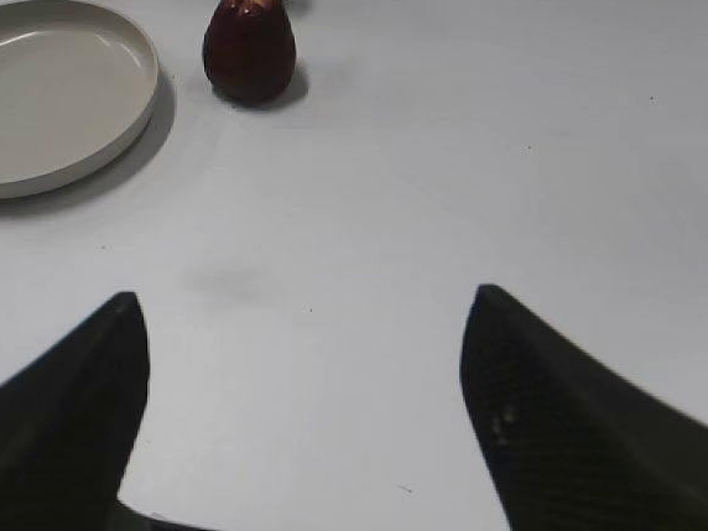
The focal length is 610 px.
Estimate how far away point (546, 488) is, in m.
0.087
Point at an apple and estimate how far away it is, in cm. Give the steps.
Pixel: (250, 42)
Edges: (203, 44), (295, 44)
Apparent size = 295 − 203 = 92 px
Real size ≈ 6.9 cm
Distance from the camera = focal length × real size / apparent size = 610 × 6.9 / 92 = 45.8 cm
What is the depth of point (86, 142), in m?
0.451
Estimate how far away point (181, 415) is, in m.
0.332
